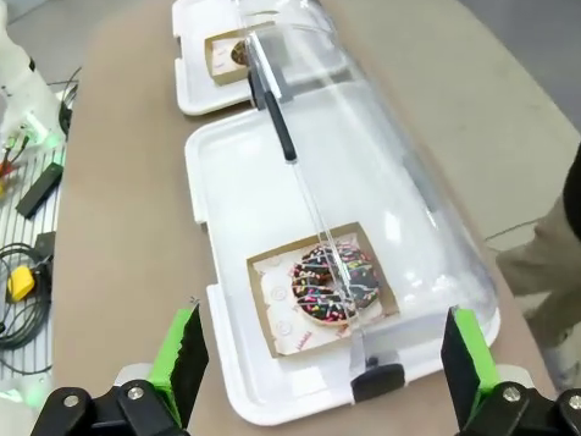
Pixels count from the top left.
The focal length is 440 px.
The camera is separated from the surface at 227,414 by 46cm.
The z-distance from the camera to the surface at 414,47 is 210cm.
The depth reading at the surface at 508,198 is 154cm.
